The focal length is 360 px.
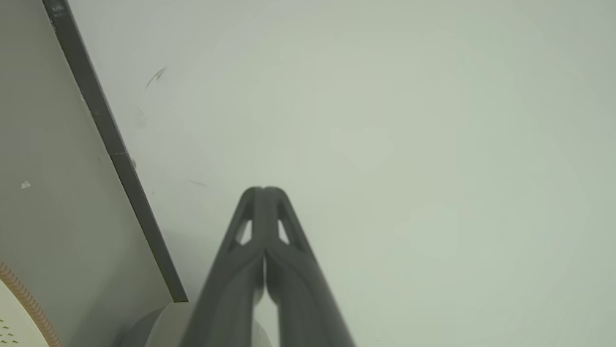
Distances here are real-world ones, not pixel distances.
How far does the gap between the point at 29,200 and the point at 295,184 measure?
50.8 cm

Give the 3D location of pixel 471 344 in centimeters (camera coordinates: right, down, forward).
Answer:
(44.7, 47.1, 106.3)

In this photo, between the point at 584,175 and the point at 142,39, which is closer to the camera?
the point at 142,39

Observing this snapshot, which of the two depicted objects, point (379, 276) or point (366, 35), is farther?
point (379, 276)

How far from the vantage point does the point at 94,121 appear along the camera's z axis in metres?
0.720

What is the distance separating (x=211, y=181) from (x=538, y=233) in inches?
29.24

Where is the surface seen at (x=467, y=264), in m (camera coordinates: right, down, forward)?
(0.376, 0.217, 0.913)

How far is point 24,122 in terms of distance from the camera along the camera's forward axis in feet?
1.775

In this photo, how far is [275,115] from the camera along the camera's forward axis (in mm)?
722

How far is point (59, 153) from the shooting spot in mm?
619

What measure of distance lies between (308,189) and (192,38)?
1.328ft

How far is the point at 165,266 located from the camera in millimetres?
968

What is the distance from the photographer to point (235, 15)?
61.6 cm

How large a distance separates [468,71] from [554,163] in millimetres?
278

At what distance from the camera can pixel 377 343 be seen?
1.100 metres

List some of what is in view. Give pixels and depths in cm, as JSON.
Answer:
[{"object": "pale wall", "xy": [460, 113], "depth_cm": 71.4}]

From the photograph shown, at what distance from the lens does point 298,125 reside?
735 mm

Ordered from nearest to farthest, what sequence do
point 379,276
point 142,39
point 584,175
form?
point 142,39, point 584,175, point 379,276
